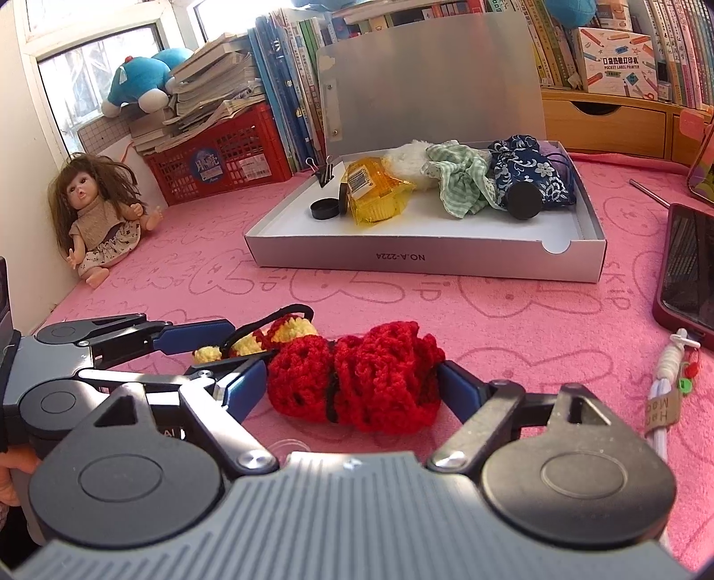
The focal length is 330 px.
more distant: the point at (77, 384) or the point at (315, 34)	point at (315, 34)
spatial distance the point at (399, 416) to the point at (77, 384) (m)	0.15
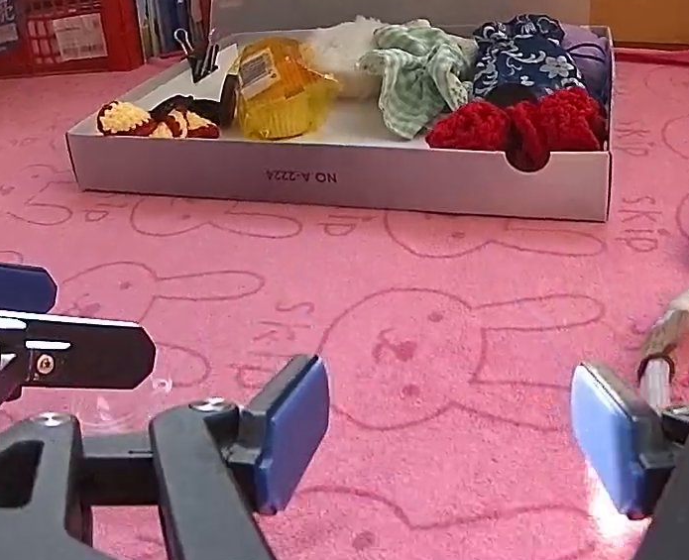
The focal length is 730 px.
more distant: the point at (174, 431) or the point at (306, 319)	point at (306, 319)
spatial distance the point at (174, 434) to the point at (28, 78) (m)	0.71
